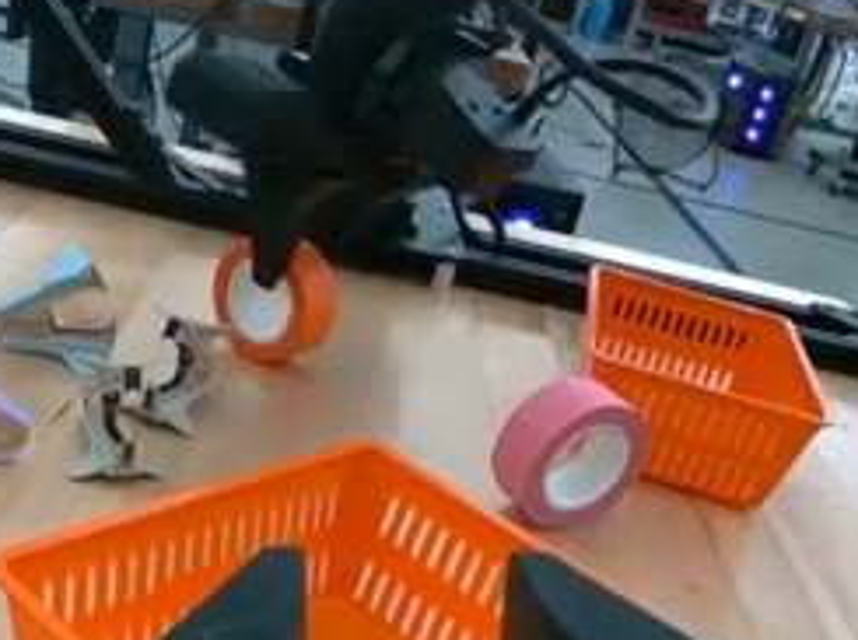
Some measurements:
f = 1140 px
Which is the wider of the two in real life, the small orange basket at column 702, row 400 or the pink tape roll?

small orange basket

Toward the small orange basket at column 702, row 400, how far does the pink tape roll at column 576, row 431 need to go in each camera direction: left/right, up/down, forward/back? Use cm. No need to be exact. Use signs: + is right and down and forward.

[7, -1, 7]

